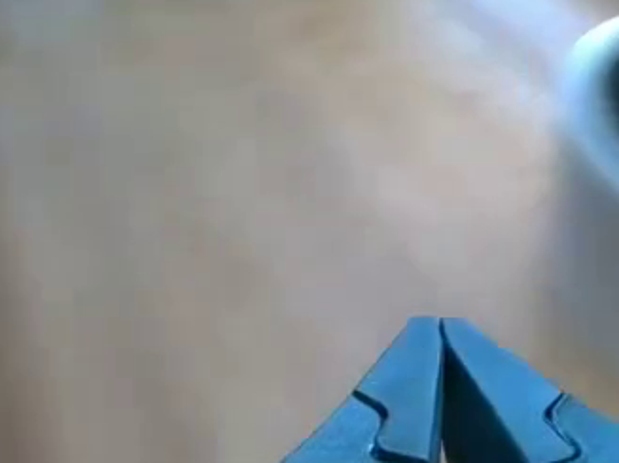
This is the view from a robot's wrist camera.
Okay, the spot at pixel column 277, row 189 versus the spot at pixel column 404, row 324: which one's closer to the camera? the spot at pixel column 404, row 324
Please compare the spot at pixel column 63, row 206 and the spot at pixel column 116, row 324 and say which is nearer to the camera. the spot at pixel column 116, row 324
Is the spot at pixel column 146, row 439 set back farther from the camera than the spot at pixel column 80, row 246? no
